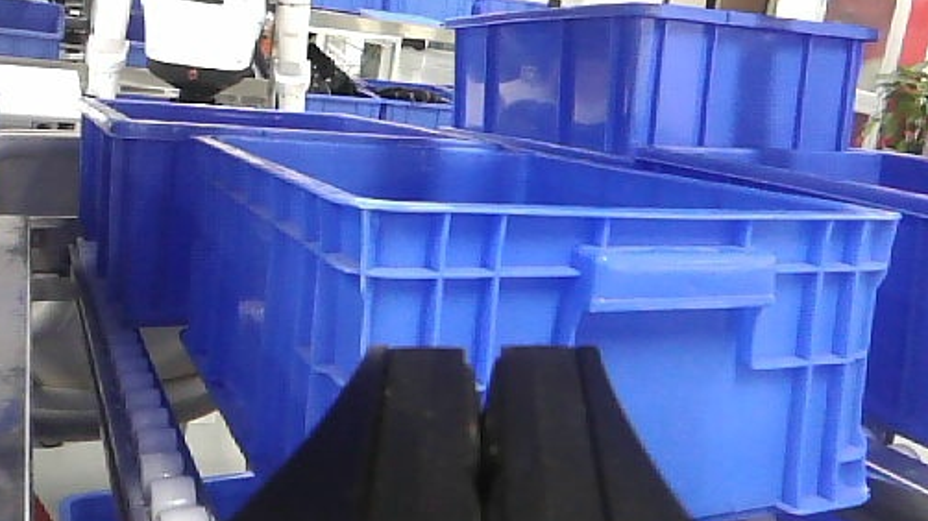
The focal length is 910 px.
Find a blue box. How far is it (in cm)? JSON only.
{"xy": [634, 300], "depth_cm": 41.0}
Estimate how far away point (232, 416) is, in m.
0.543
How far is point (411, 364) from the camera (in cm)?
10.9
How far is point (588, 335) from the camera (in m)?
0.418
